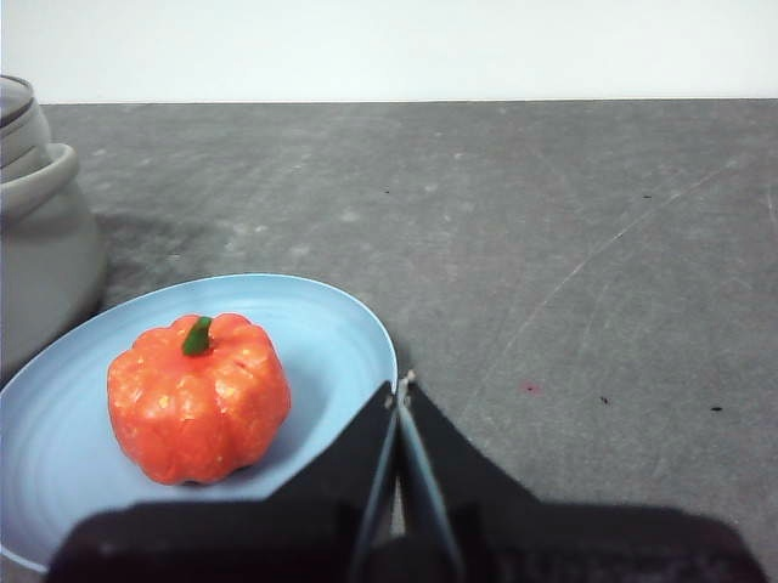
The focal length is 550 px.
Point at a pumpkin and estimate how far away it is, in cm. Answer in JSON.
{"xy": [198, 396], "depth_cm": 22.8}
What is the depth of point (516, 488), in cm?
8.4
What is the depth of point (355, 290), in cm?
38.3
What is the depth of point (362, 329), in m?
0.32
